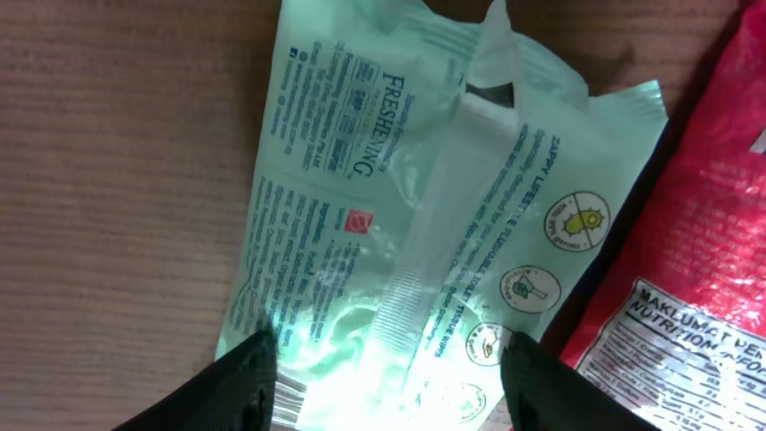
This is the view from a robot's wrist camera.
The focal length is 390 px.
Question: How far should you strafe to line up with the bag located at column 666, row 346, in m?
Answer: Right: 0.064 metres

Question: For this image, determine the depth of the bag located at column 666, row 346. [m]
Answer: About 0.087 metres

